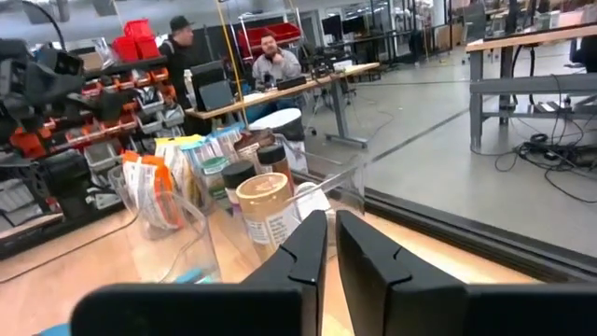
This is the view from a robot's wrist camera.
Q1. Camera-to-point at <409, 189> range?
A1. 7.1 ft.

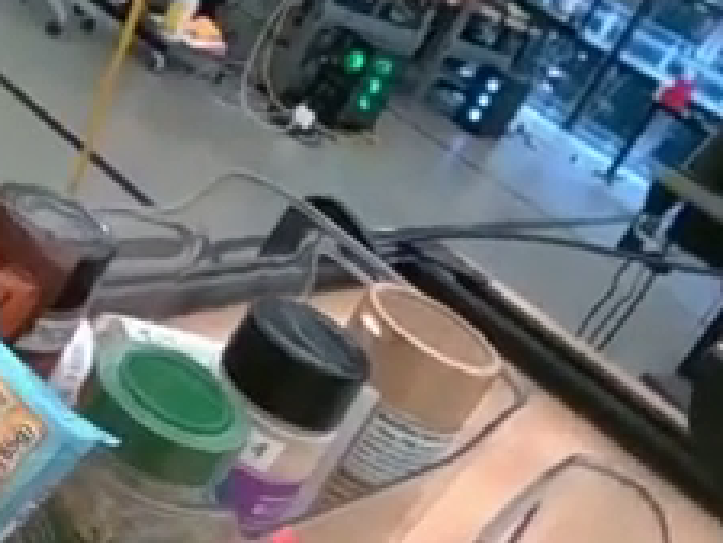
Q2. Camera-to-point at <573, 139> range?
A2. 17.0 ft.

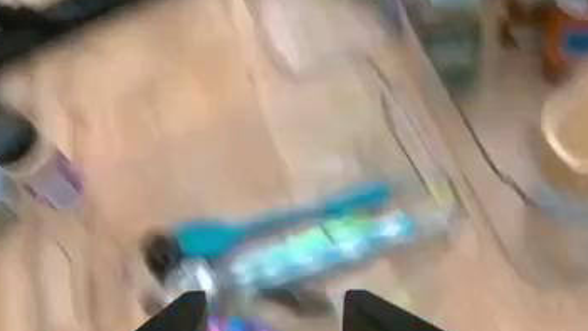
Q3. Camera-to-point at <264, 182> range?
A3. 1.5 ft.

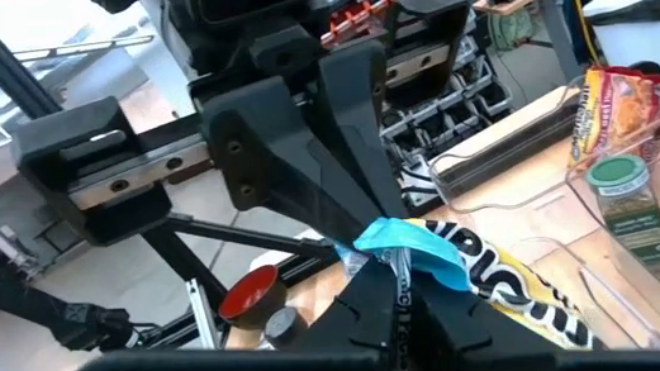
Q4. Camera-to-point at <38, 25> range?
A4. 13.0 ft.

